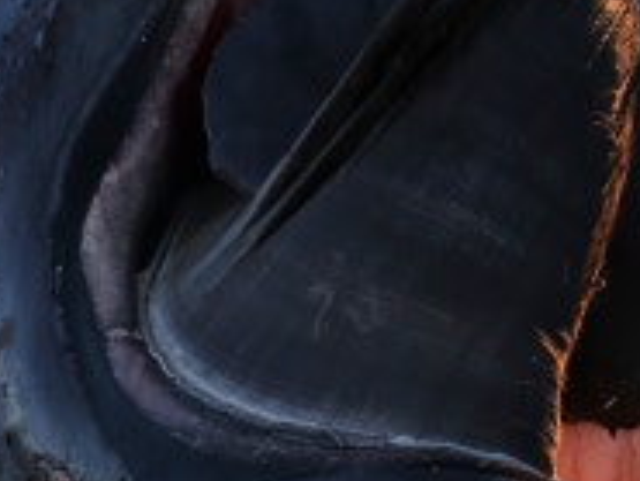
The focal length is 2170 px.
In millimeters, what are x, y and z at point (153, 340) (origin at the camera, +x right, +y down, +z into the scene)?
(-280, 169, 3646)

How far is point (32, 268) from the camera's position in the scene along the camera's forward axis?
12.9 feet

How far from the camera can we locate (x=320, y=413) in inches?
130

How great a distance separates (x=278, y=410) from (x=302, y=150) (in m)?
0.48

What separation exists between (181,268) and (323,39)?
47 cm

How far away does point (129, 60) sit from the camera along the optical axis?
4094 mm

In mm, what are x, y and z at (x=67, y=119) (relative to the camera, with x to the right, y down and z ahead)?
(-481, -231, 4119)

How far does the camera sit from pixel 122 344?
3.64 m

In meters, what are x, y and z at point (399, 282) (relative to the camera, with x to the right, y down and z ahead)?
(0.12, 0.06, 3.37)

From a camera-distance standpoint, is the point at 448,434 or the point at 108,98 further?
the point at 108,98

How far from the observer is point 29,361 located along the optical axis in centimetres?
380

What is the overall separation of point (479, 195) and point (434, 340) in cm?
26

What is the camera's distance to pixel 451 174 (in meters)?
3.44

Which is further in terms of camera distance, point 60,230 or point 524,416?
point 60,230

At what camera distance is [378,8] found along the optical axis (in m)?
3.72

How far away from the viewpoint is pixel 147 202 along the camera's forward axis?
390 centimetres

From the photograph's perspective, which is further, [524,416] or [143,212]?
[143,212]

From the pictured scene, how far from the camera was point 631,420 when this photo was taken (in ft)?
11.0

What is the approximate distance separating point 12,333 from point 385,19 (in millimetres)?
902

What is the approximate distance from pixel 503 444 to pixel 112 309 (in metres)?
0.87

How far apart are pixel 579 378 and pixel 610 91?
1.50 feet
